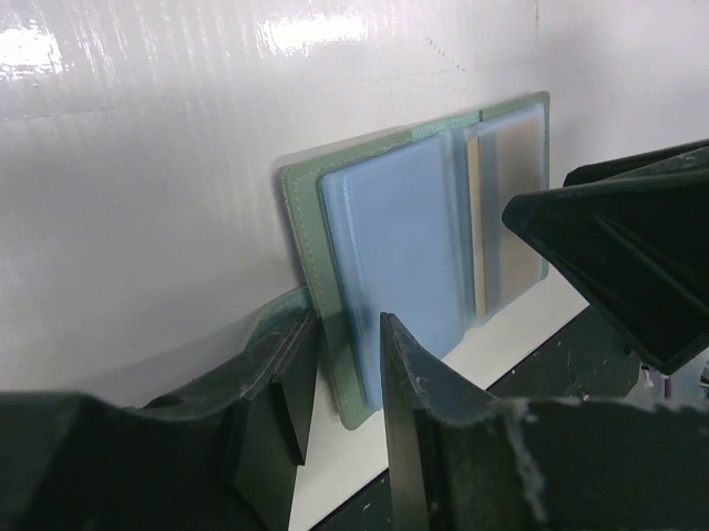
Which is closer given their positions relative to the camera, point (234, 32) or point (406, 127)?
point (234, 32)

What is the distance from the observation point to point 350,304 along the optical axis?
0.490 feet

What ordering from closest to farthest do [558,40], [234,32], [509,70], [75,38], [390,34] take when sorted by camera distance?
[75,38] → [234,32] → [390,34] → [509,70] → [558,40]

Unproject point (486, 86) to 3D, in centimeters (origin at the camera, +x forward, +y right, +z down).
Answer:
(19.0, 5.8, -8.1)

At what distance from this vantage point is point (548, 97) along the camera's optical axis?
22.1cm

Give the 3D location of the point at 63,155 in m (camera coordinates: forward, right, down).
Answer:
(0.100, -0.068, -0.027)

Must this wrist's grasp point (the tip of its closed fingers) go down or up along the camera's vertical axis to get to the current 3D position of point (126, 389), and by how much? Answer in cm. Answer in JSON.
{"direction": "down", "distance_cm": 1.8}

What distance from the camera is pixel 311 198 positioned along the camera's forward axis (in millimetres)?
137

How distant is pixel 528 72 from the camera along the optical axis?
0.680 ft

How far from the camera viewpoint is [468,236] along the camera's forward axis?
0.18m

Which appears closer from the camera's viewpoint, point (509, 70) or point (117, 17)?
point (117, 17)

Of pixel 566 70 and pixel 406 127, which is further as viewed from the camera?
pixel 566 70

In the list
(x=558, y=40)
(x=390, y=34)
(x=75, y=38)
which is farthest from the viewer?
(x=558, y=40)

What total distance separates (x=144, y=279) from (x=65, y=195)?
2.8cm

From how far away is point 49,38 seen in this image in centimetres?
9.4

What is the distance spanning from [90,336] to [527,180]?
18.5 centimetres

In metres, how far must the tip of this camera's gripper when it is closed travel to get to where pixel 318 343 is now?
0.01

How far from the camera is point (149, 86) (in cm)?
10.8

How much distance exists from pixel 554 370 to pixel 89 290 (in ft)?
0.95

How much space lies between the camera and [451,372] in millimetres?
90

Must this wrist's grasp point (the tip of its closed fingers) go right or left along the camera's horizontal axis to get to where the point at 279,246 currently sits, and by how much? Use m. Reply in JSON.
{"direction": "left", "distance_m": 0.020}

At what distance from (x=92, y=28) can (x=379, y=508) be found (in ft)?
0.70

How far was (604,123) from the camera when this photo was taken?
269 millimetres

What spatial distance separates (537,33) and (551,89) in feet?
0.10

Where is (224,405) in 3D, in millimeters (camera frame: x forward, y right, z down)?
(67, -20, 21)

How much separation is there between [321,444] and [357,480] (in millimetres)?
35

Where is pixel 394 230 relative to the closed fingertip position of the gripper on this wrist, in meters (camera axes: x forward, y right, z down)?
(0.004, 0.019, -0.030)
